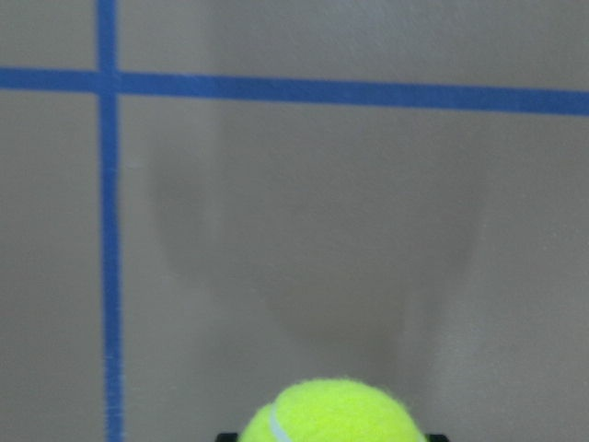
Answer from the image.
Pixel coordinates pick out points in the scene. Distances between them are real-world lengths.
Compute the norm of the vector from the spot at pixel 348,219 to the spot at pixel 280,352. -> 0.074 metres
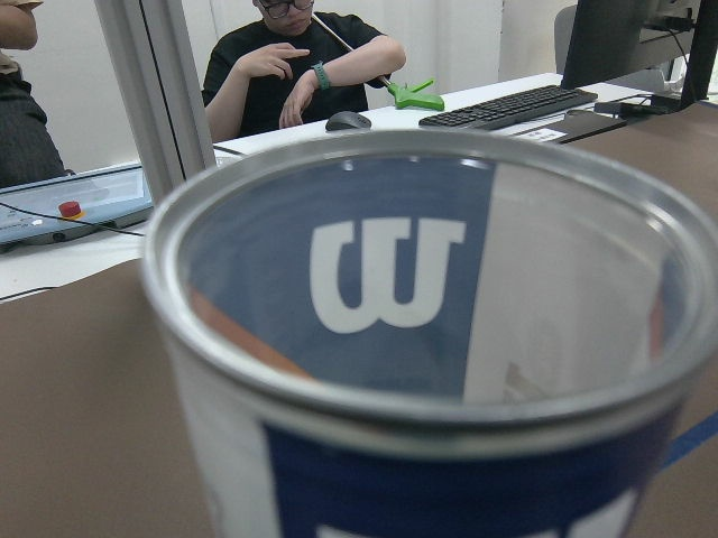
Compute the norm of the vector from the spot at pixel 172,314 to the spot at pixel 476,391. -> 0.129 metres
